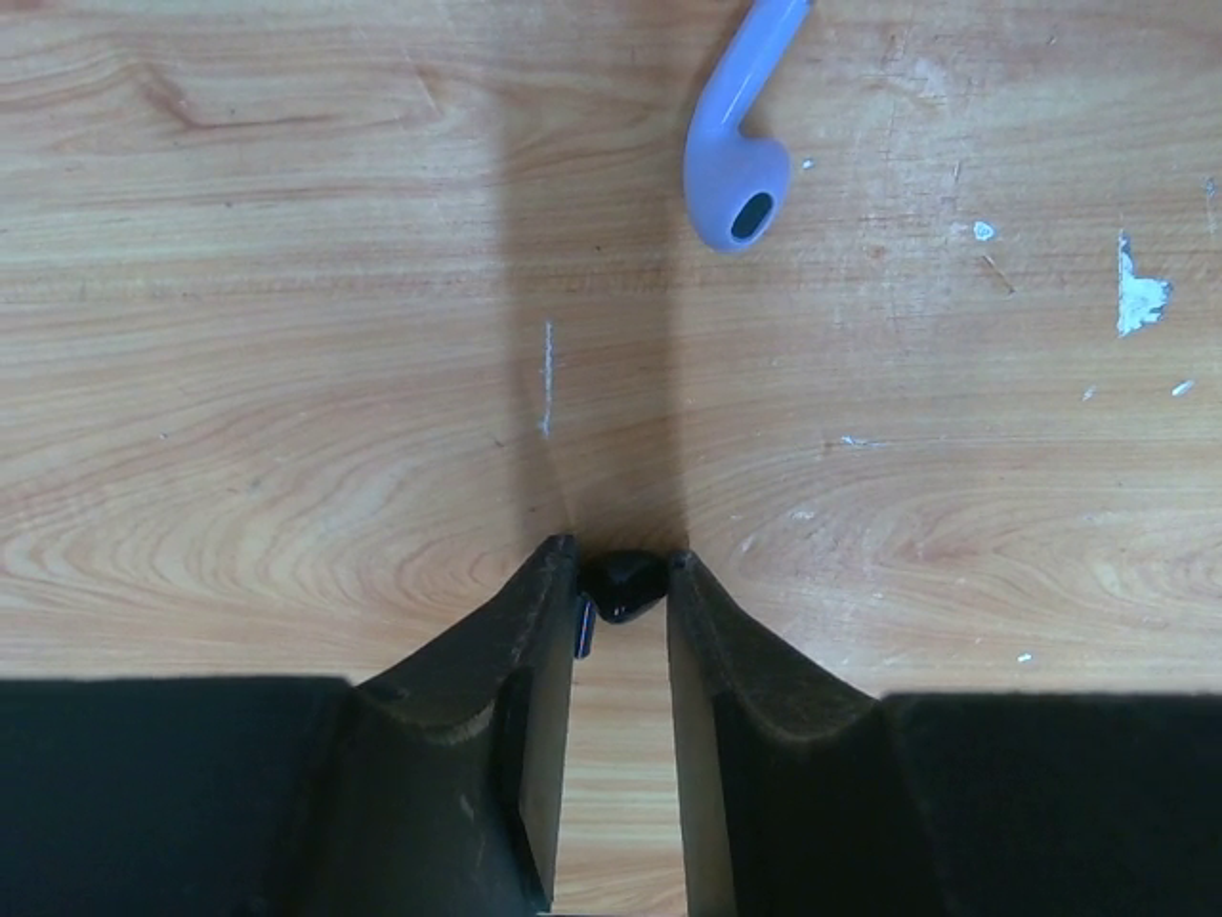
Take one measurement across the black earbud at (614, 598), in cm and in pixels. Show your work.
Actual size ≈ 1.4 cm
Edges: (589, 564), (630, 619)
Apparent size = √((630 - 589)² + (619 - 564)²) = 69 px
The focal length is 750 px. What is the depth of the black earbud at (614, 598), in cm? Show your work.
Distance from the camera = focal length × actual size / apparent size = 750 × 1.4 / 69 = 15.2 cm
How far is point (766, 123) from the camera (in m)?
0.101
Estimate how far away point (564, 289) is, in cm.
11.7
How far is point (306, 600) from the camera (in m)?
0.163
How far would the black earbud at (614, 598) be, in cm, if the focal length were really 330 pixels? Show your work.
Distance from the camera = focal length × actual size / apparent size = 330 × 1.4 / 69 = 6.7 cm
